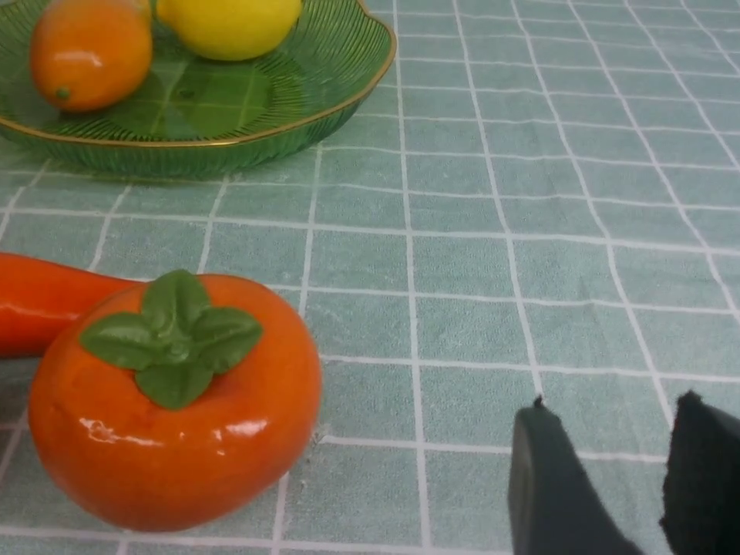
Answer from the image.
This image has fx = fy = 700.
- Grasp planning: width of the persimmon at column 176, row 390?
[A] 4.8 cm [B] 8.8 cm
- [B] 8.8 cm
